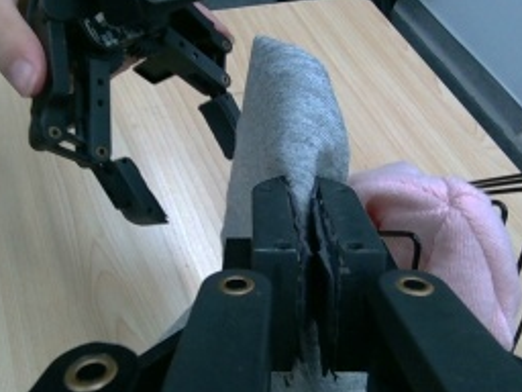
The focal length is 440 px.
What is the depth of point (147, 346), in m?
0.34
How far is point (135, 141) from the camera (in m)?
0.44
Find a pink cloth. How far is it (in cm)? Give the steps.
Pixel: (433, 207)
Endpoints: (383, 166), (521, 297)
Apparent size = √((521 − 383)² + (297 − 166)²) = 190 px
Real size ≈ 9.6 cm
Depth = focal length × real size / apparent size = 440 × 9.6 / 190 = 22.2 cm
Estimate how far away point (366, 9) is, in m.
0.65
